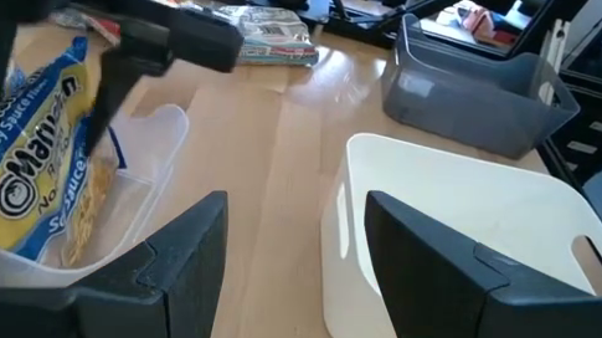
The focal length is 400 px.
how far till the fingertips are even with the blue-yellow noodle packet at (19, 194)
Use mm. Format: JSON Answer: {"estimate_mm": 72}
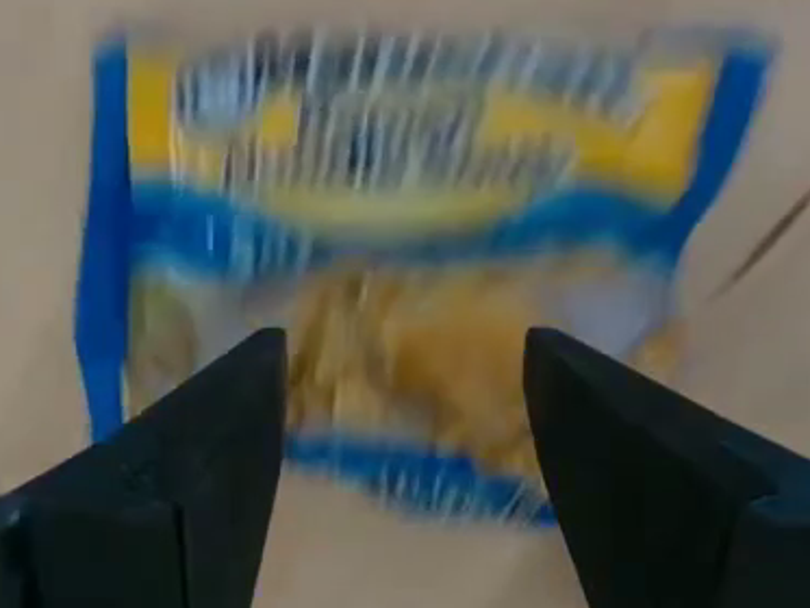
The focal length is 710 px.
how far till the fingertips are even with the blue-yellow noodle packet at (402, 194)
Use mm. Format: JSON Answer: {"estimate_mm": 60}
